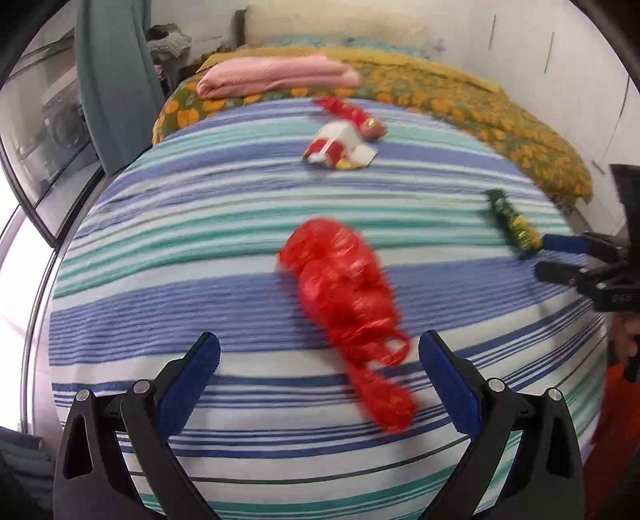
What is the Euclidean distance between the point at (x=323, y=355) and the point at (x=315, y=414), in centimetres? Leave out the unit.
3.3
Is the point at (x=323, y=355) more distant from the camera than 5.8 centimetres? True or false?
True.
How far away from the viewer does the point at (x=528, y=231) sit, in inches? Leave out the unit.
6.8
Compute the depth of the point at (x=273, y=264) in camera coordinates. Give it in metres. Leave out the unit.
0.161
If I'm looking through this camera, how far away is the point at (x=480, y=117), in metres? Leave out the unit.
0.471
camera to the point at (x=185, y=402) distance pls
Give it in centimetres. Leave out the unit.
7.3
